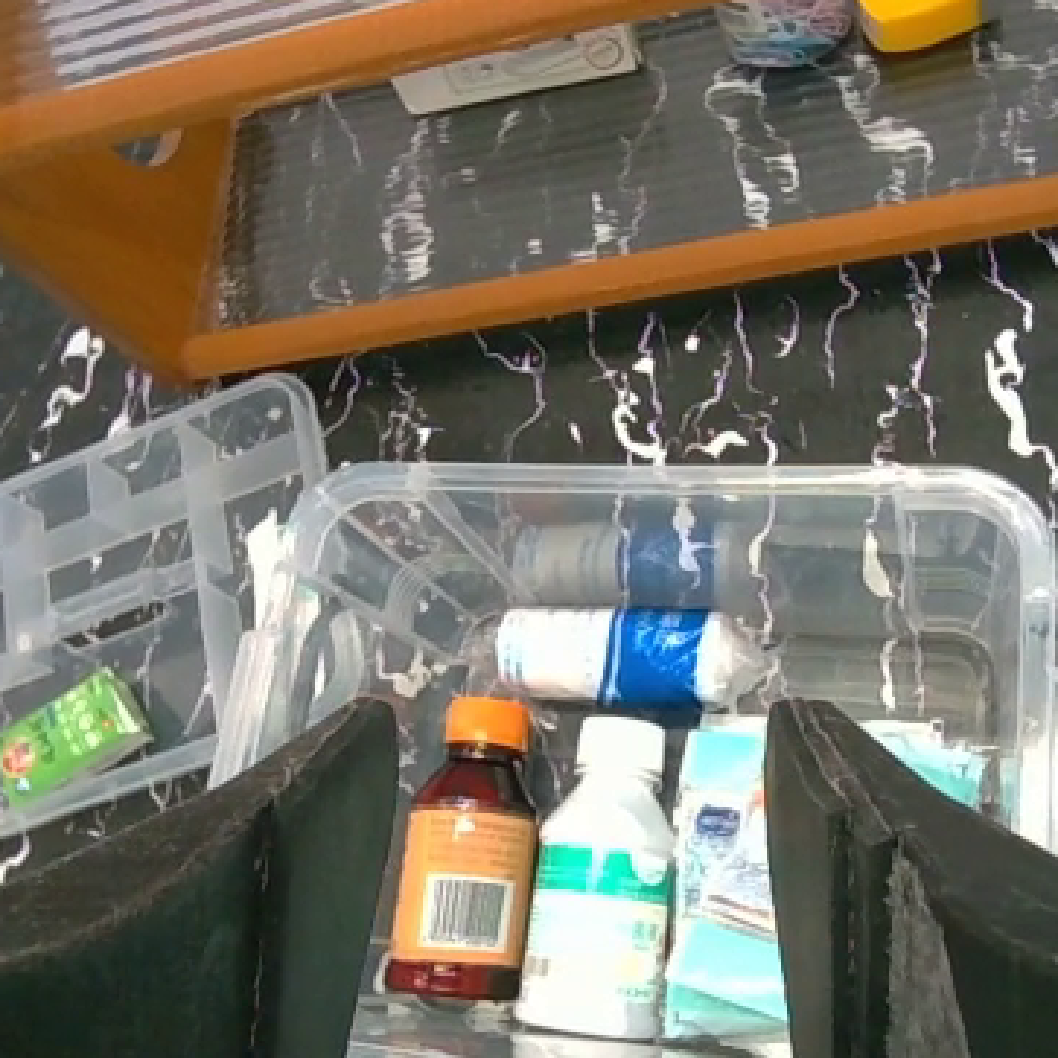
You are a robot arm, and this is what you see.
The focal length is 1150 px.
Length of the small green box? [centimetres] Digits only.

6.2

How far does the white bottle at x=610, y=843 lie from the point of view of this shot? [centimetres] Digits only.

36.2

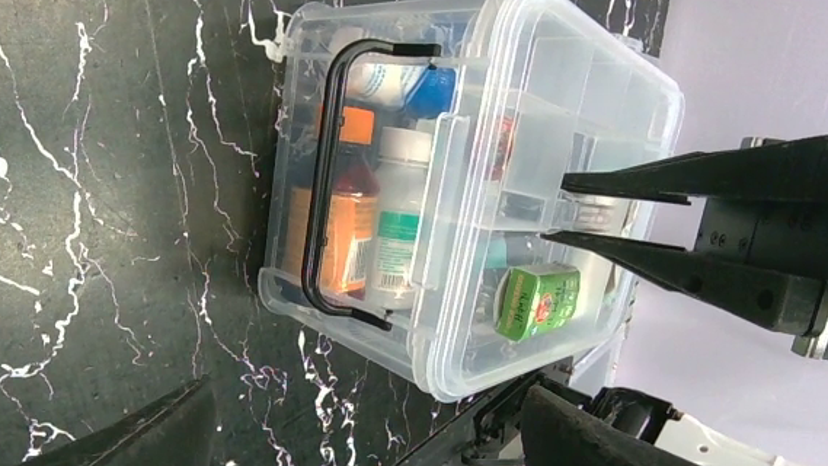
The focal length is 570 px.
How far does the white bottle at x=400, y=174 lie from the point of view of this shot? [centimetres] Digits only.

29.0

